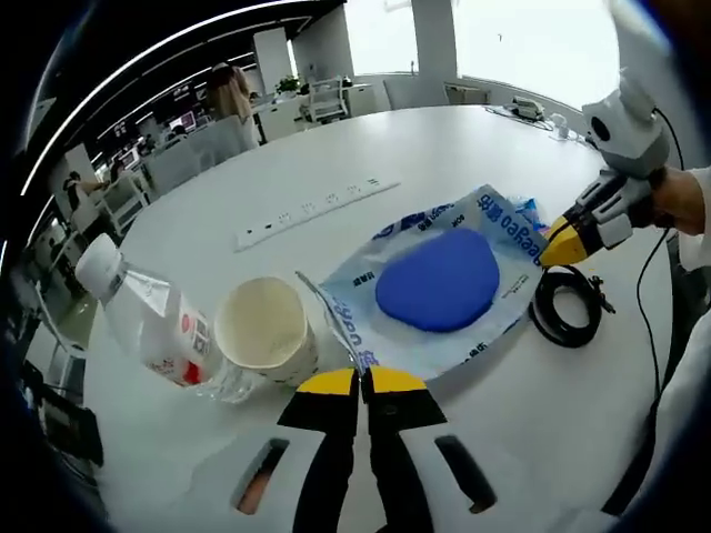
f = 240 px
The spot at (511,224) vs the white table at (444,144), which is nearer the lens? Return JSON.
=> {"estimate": "spot at (511,224)"}
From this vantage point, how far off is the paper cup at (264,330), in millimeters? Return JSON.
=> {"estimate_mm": 171}
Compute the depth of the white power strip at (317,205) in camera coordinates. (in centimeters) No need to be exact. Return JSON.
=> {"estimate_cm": 37}
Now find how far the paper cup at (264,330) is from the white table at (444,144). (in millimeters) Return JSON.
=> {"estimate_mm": 575}
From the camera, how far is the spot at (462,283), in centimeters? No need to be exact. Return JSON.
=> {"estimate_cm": 17}
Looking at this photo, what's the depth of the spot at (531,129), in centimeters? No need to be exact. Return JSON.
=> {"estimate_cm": 71}
